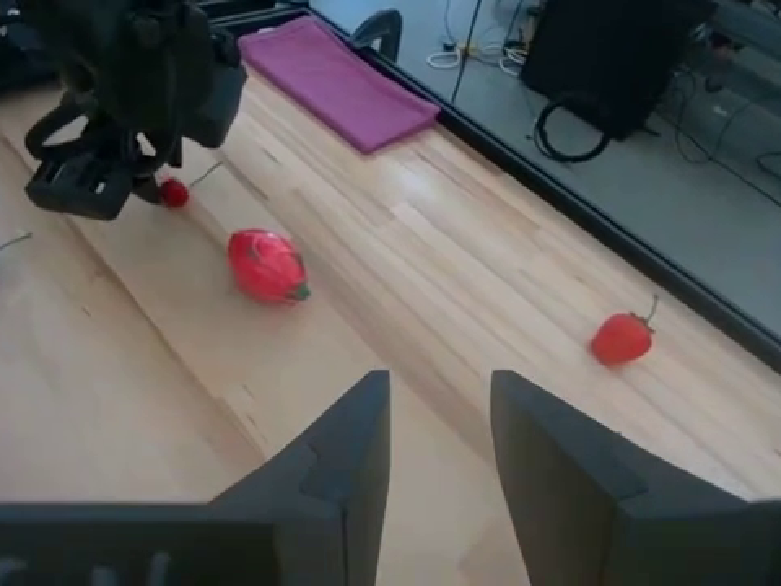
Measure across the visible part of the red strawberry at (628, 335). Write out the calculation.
Real span ≈ 3.7 cm
Opposite edges: (619, 314), (638, 357)
Span in the image = √((638 − 619)² + (357 − 314)²) = 47 px
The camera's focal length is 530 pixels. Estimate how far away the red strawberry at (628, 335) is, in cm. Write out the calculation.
Distance = focal length × real span ÷ span in the image = 530 × 3.7 ÷ 47 = 41.7 cm
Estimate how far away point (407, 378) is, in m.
0.388
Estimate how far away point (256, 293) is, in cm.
39.1
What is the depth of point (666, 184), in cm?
225.1
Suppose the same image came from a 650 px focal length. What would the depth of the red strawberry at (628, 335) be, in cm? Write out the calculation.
Distance = focal length × real span ÷ span in the image = 650 × 3.7 ÷ 47 = 51.2 cm
